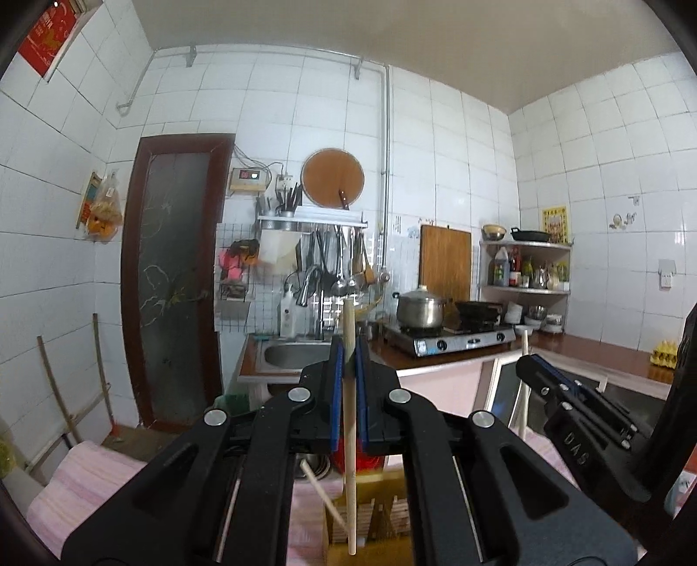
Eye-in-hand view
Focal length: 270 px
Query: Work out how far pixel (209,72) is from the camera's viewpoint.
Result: 47.5 inches
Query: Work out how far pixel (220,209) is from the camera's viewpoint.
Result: 52.0 inches
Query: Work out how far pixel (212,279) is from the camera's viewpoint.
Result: 52.6 inches
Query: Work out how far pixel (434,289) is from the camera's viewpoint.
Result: 65.9 inches
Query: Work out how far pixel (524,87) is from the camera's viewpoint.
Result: 56.7 inches
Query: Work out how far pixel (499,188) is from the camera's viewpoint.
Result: 74.6 inches
